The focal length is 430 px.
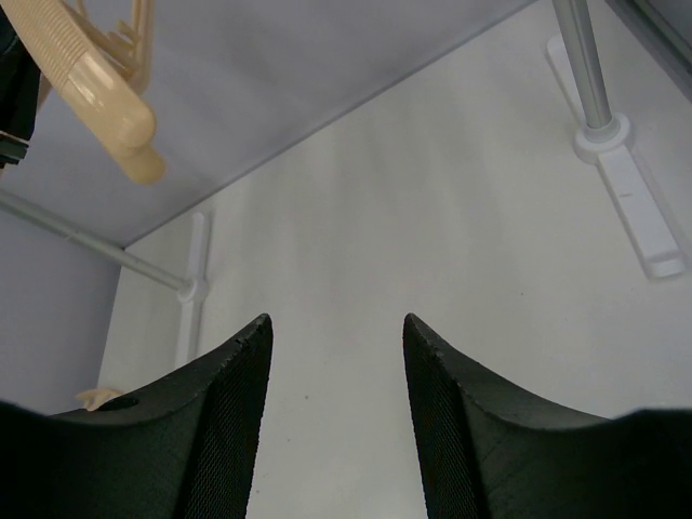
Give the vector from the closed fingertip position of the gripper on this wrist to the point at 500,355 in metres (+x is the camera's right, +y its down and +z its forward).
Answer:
(0.175, 0.082, 0.318)

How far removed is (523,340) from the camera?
1.509ft

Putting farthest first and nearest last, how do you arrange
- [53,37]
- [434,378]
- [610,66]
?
[610,66]
[53,37]
[434,378]

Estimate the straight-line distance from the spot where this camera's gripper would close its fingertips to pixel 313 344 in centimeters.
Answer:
48.2

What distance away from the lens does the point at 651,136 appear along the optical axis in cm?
47.2

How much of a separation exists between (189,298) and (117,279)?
0.419m

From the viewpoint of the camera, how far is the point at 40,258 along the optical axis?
3.116ft

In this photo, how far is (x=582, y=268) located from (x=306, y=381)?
379 mm

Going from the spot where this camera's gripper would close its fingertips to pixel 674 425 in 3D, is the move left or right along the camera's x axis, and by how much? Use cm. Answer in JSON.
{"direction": "right", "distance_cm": 3.0}

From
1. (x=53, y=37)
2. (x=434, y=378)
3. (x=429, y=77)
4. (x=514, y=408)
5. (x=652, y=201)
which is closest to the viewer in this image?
(x=514, y=408)

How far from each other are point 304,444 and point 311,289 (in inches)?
8.94

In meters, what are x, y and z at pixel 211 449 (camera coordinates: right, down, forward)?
(-0.025, 0.035, 0.079)

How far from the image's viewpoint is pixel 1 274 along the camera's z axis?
2.860ft

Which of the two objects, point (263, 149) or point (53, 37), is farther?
point (263, 149)

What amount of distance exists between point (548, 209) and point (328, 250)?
1.073 feet

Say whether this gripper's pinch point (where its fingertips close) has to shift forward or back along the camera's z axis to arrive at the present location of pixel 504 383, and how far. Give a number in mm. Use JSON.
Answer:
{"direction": "back", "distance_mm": 59}

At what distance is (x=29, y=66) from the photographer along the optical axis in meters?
0.261

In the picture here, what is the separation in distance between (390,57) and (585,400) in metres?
0.619

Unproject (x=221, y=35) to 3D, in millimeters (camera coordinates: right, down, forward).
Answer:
(-204, -373, 686)

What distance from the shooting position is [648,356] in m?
0.392

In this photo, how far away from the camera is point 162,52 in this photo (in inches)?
27.61

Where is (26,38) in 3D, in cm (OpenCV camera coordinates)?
(-18.3, -12.8, 24.0)

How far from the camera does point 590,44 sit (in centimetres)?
38.0

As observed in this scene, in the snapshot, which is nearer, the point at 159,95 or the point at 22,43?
the point at 22,43

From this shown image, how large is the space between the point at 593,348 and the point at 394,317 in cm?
23.3

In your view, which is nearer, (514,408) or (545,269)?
(514,408)

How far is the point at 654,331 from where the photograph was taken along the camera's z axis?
39.7cm
